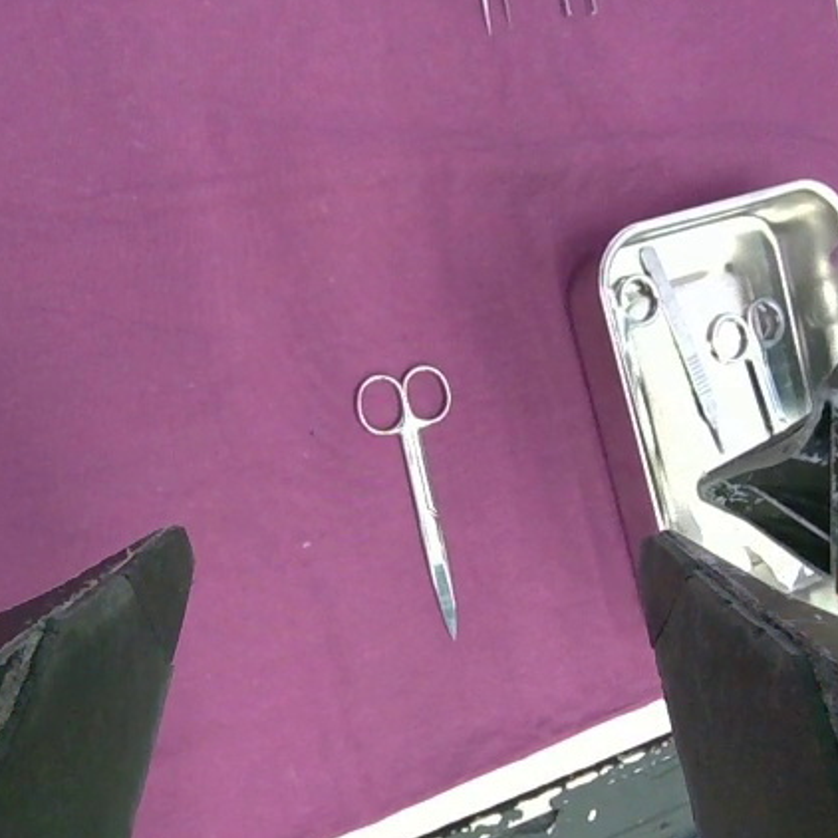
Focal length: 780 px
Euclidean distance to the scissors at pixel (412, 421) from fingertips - 24 centimetres.
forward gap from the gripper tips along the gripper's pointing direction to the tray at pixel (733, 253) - 29 centimetres.
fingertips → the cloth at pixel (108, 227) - 26 centimetres.
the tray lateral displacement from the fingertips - 18 centimetres right.
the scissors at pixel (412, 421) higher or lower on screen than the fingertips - Higher.
